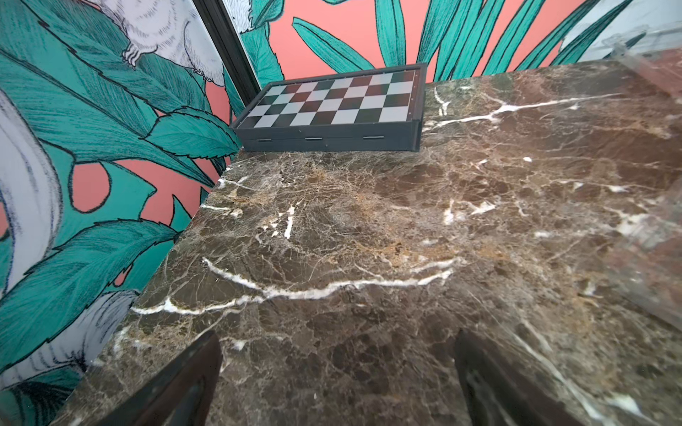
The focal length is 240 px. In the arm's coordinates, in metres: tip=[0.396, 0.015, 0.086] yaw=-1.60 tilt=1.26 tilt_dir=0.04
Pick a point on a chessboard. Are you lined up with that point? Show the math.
Chessboard: at (353, 111)
Spot straight below the gripper: (361, 383)
Gap right in the picture ~ 0.018 m, ignoring height (the point only appears left of the landing spot because of the viewpoint)
Gap up in the picture ~ 0.241 m
Picture right, in the arm's axes = (cos(yaw), sin(yaw)) = (cos(-1.60), sin(-1.60)) = (-0.029, -1.000)
Picture up, in the arm's axes = (-sin(yaw), cos(yaw)) = (1.000, -0.029)
Move = gap right * picture right + gap up * picture up = 0.018 * (-0.029, -1.000) + 0.241 * (1.000, -0.029) = (0.240, -0.025) m
Goal = tip + move = (0.396, 0.015) + (0.240, -0.025) = (0.636, -0.010) m
Length of the move = sqrt(0.240**2 + (-0.025)**2) = 0.241 m
Lined up (within 0.02 m)? 0.241 >= 0.02, so no
